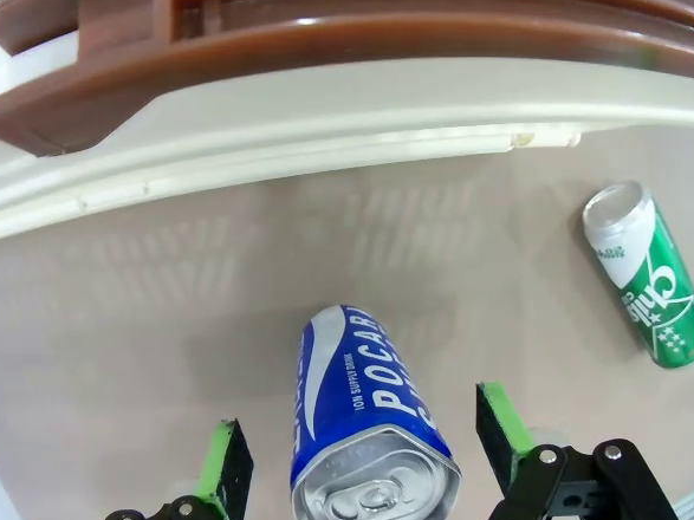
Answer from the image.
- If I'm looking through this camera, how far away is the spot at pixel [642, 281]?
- 22.2 cm
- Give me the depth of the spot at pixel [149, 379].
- 24.8 cm
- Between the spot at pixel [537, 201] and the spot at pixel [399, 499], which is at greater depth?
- the spot at pixel [537, 201]
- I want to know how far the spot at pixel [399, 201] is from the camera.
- 24.6 cm
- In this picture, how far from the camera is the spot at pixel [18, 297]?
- 23.3 cm
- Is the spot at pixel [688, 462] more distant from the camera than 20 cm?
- yep
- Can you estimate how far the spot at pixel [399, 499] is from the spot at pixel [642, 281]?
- 21.4 cm
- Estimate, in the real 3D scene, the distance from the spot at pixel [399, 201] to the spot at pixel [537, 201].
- 9.1 cm
